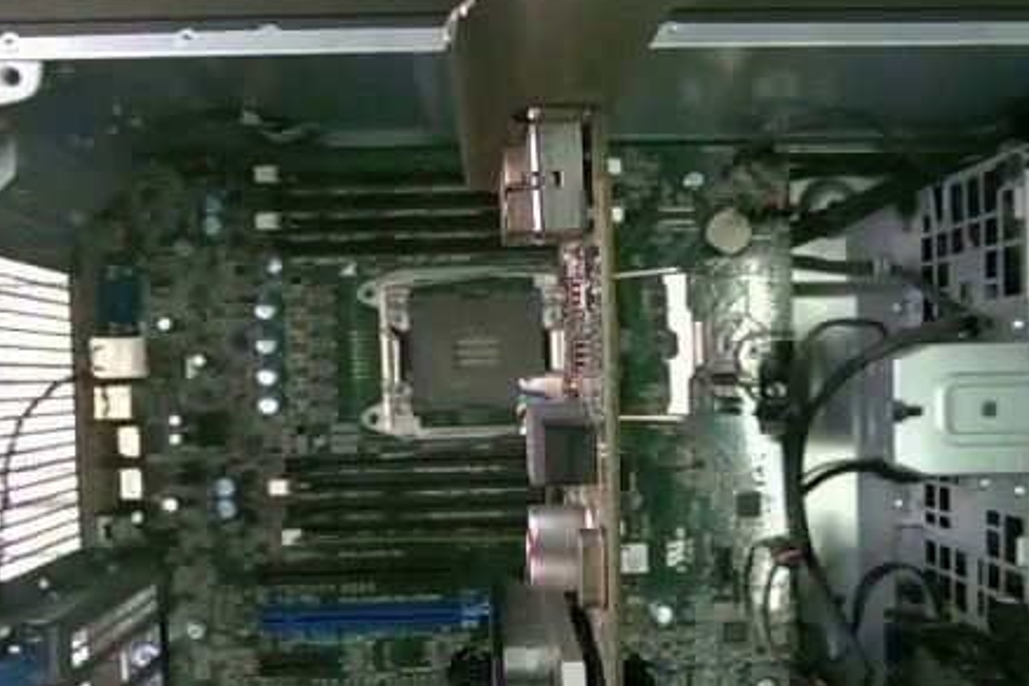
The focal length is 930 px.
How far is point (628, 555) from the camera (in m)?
0.42
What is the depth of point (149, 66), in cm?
27.2
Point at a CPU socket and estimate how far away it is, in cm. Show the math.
Location: (468, 332)
Edges: (459, 268), (459, 438)
Span in pixels = 438 − 268 = 170 px
Physical span ≈ 7.5 cm
Depth = focal length × physical span / span in pixels = 930 × 7.5 / 170 = 41.0 cm
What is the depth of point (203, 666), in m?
0.41
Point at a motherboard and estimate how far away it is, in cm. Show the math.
Location: (344, 325)
Edges: (113, 461), (778, 461)
Span in pixels = 778 − 113 = 665 px
Physical span ≈ 29.4 cm
Depth = focal length × physical span / span in pixels = 930 × 29.4 / 665 = 41.1 cm
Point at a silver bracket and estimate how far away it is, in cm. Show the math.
Location: (980, 407)
Edges: (1009, 344), (1009, 473)
Span in pixels = 473 − 344 = 129 px
Physical span ≈ 4.8 cm
Depth = focal length × physical span / span in pixels = 930 × 4.8 / 129 = 34.6 cm
